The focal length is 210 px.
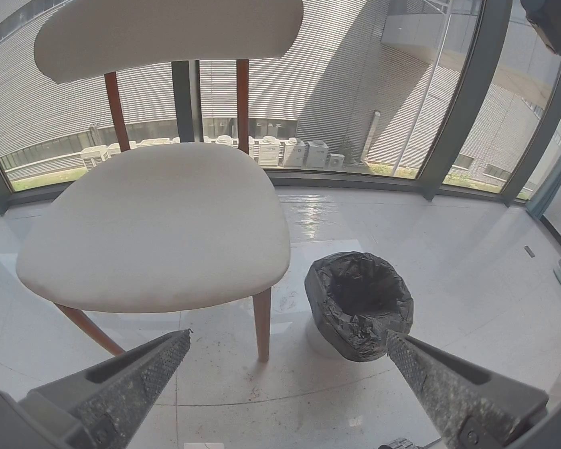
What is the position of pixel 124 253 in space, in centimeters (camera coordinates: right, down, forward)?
(-17.3, 3.1, 19.8)

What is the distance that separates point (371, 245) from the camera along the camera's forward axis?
2.881 ft

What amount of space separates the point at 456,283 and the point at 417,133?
2.991ft

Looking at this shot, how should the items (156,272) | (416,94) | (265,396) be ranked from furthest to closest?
1. (416,94)
2. (265,396)
3. (156,272)

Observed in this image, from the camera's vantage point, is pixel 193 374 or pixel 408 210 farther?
pixel 408 210

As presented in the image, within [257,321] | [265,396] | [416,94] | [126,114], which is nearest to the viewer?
[257,321]

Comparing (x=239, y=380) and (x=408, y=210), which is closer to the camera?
(x=239, y=380)

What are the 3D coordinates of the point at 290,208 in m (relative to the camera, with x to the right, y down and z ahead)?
(0.046, -0.079, 0.998)

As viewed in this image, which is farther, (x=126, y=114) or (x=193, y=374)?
(x=126, y=114)

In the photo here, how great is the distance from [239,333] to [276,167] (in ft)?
2.866

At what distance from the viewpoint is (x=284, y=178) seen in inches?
43.22

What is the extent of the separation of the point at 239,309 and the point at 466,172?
196.3 cm

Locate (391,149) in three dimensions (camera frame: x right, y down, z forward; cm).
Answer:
(68.7, -47.1, 116.4)

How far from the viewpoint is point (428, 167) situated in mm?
1238

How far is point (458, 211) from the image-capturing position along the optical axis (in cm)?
124.6

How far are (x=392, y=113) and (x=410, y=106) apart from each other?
4.95 inches

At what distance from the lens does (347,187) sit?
1.198m

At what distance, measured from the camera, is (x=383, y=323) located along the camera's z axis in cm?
35.9

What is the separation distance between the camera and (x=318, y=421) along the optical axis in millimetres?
393

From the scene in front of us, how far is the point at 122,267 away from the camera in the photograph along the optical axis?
0.186 metres

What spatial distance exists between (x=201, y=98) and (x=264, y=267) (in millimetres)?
942

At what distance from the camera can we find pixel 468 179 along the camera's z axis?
55.62 inches

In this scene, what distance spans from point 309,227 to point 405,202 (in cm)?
74.3
